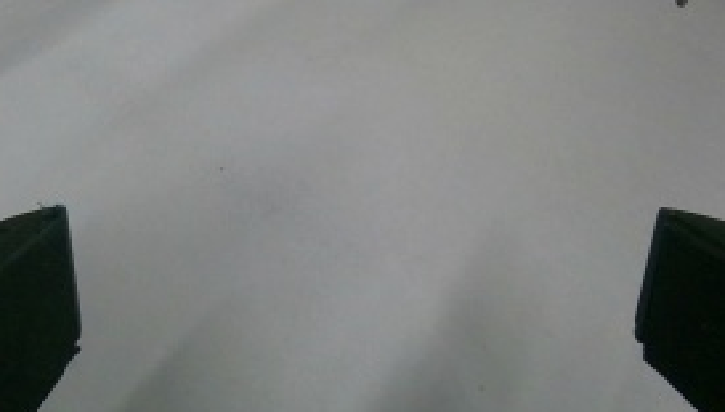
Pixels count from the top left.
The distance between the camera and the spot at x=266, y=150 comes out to 15.6 centimeters.
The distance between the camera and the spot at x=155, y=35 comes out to 17.1 centimeters.
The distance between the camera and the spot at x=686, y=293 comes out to 8.0 centimeters.
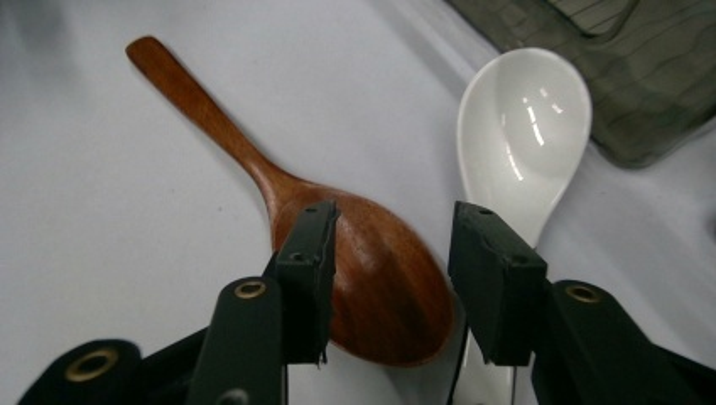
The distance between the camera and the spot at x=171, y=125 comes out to 15.5 centimeters.
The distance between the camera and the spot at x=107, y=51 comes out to 17.8 centimeters.
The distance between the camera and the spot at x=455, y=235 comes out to 9.0 centimeters.
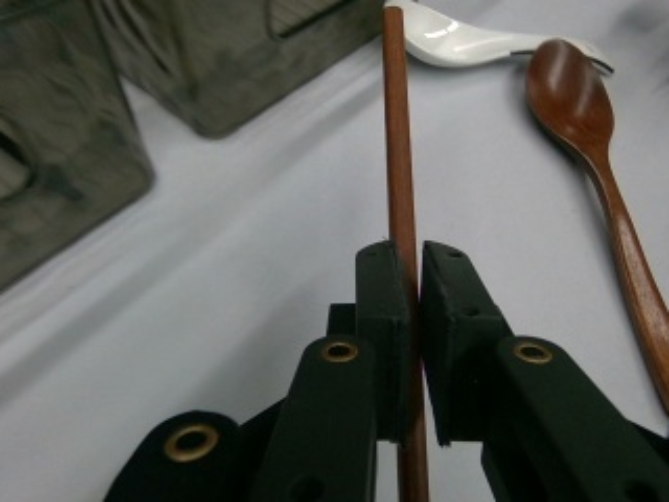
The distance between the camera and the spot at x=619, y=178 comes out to 20.1 centimeters.
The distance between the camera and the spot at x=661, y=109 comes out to 22.9 centimeters.
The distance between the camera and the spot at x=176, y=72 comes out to 17.1 centimeters.
